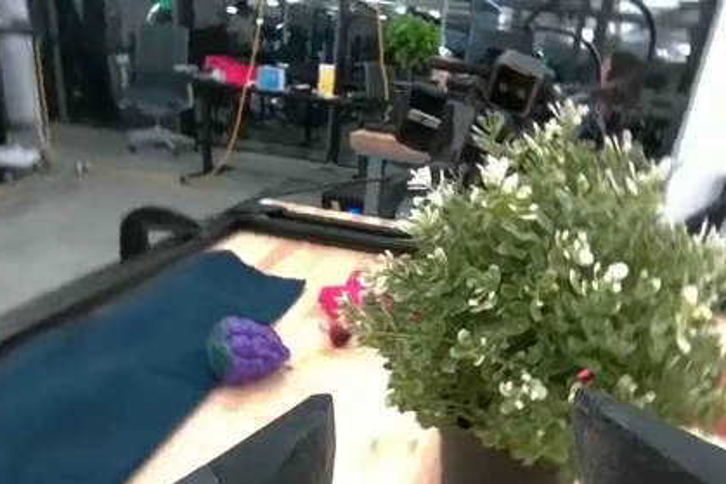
- Relative to the gripper's current aim, how far over and up or down is the dark blue cloth at x=21, y=453 (centimetres)? Round it.
- left 23 centimetres, then down 13 centimetres
- Robot, is the green plant at x=557, y=292 under 16 centimetres from your finger tips? Write 1 for yes and 0 for no.
- 1
- Tell me whether the jaws would still fall short of the dark blue cloth at x=21, y=453 once pushed 8.7 centimetres along their axis. Write 1 for yes and 0 for no.
- 1
